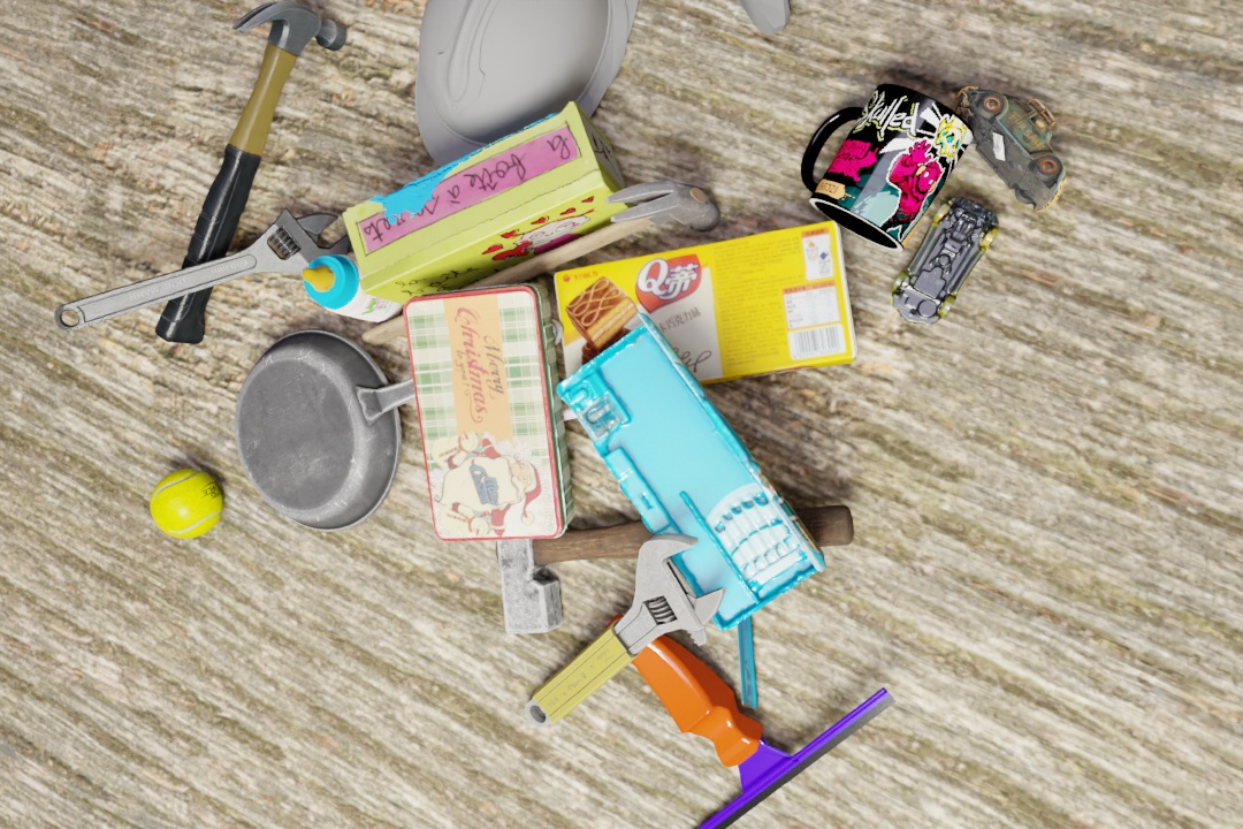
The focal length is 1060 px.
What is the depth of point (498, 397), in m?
0.828
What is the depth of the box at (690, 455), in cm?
76.5
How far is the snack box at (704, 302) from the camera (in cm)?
86.1
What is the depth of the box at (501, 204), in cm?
88.6
